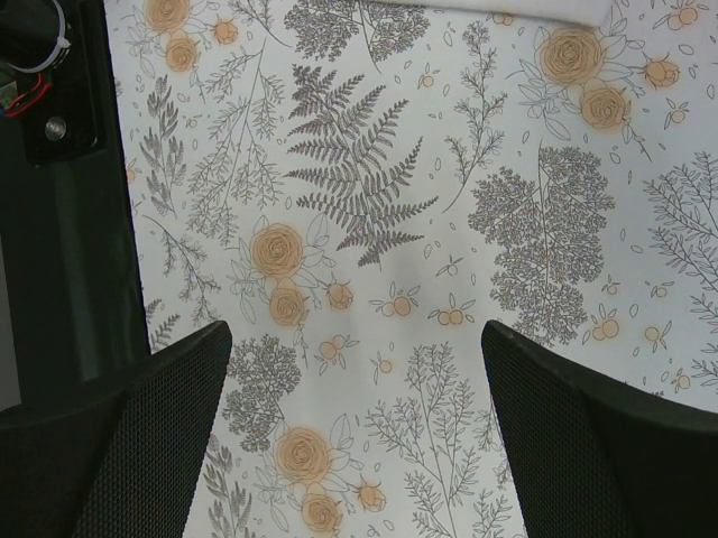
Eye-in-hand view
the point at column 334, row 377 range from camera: 30.8cm
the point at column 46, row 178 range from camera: 36.1cm
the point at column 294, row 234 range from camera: 31.8cm
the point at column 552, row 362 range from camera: 10.4cm
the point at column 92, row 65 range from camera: 35.5cm
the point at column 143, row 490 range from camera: 9.0cm
